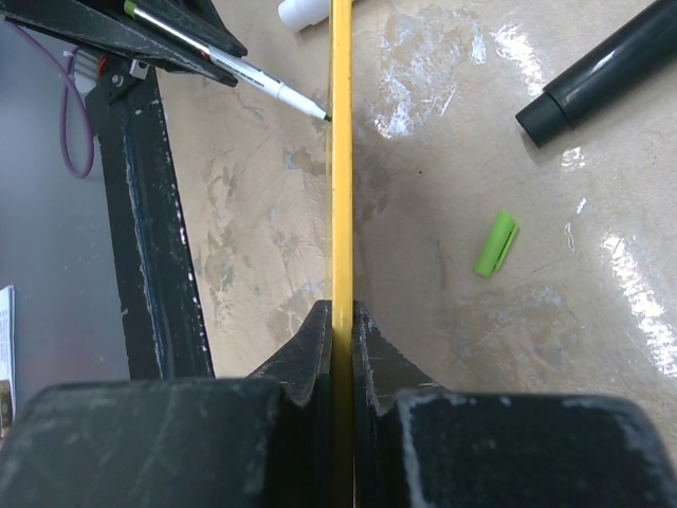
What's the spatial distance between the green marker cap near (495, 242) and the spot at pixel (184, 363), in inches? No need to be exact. About 12 inches apart.
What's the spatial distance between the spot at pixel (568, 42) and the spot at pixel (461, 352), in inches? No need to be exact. About 8 inches apart.
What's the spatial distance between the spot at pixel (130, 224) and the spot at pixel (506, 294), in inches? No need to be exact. About 16 inches apart.
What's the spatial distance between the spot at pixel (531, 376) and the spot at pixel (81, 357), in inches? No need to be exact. About 19 inches apart.
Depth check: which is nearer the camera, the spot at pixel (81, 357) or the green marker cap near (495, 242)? The closer one is the green marker cap near (495, 242).
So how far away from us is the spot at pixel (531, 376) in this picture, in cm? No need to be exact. That's 25 centimetres.
